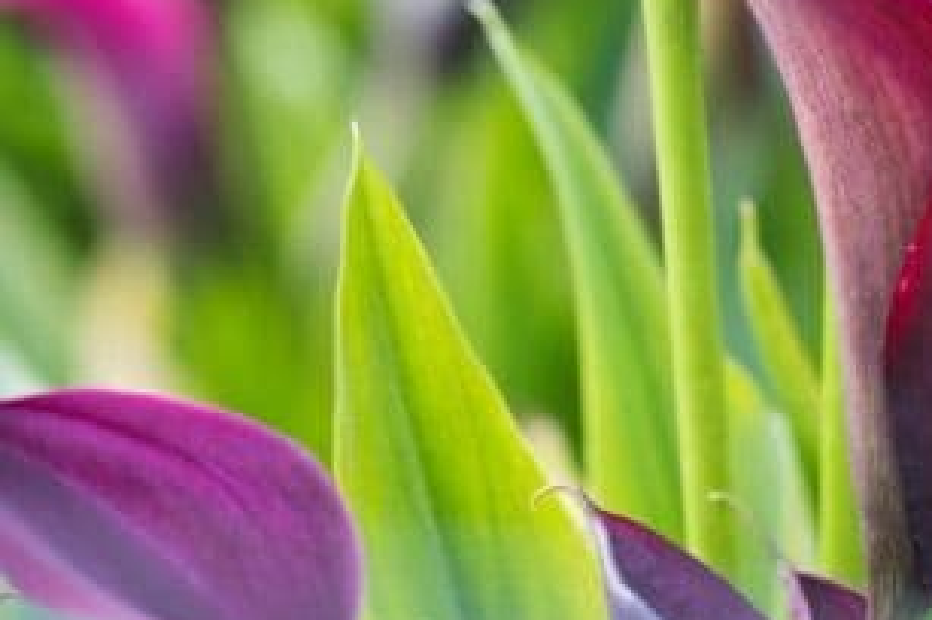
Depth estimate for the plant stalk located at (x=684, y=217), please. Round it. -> 0.67 m
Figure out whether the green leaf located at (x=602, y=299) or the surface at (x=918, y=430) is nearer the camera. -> The surface at (x=918, y=430)
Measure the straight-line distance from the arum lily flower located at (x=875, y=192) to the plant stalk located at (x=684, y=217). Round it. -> 0.04 m
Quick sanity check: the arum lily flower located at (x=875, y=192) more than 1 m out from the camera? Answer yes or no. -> No
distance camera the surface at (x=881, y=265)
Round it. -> 0.64 m
